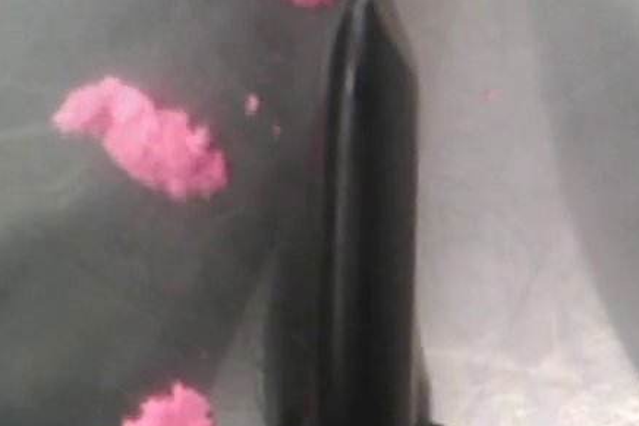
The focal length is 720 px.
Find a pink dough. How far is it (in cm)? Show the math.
Pixel: (170, 155)
Edge pixels: (126, 171), (167, 109)
Apparent size = sqrt((167 - 126)^2 + (171 - 109)^2) = 74 px
Actual size: about 1.0 cm
Depth = focal length * actual size / apparent size = 720 * 1.0 / 74 = 9.7 cm
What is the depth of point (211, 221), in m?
0.104
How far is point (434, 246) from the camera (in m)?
0.114
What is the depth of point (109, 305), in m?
0.107
